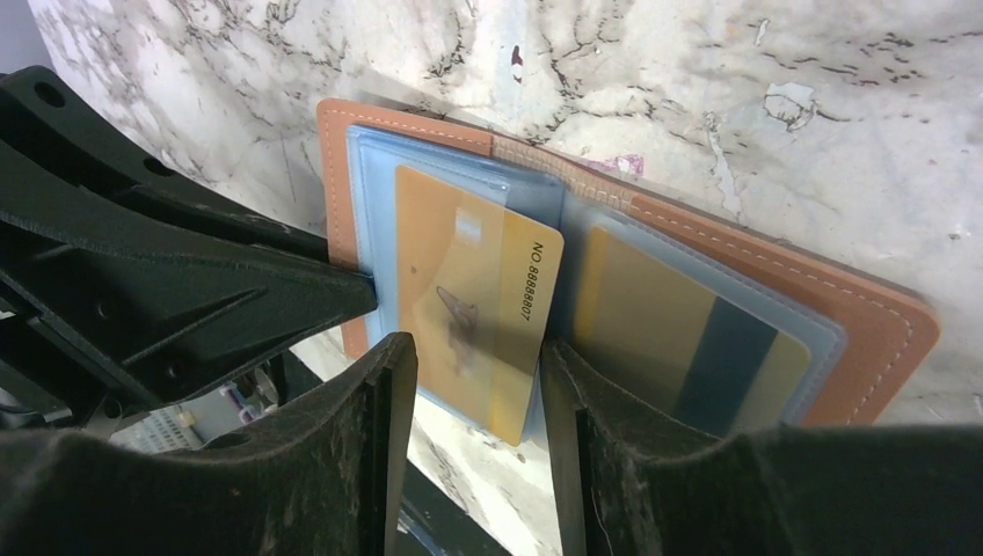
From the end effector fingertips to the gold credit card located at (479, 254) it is 2.9 centimetres.
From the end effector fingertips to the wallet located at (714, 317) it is 6.8 centimetres.
